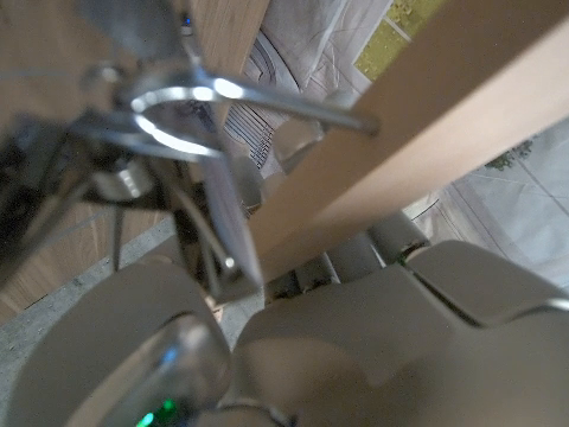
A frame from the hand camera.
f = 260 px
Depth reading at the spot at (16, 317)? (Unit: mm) The spot at (16, 317) sits about 586 mm away.
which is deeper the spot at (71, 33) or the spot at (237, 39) Farther: the spot at (237, 39)
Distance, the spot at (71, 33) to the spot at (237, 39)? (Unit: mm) approx 280 mm
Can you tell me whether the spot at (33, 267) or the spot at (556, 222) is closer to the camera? The spot at (556, 222) is in front.
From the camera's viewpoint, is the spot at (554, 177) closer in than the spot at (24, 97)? nope
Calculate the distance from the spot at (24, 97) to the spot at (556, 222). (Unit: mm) The distance is about 675 mm.
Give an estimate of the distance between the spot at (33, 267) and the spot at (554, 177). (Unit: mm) Best guess: 864 mm.
